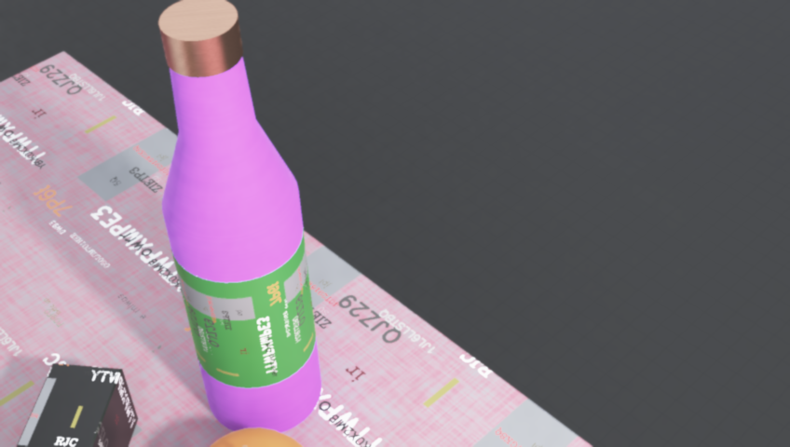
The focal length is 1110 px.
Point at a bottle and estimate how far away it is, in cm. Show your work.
Pixel: (236, 232)
Opposite edges: (166, 224), (300, 207)
Size in the image = sqrt((300 - 166)^2 + (224 - 207)^2) = 135 px
Physical size ≈ 5.8 cm
Depth = focal length * physical size / size in the image = 1110 * 5.8 / 135 = 47.7 cm
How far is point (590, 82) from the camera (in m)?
2.06
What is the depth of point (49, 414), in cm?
52.3
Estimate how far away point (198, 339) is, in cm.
52.5
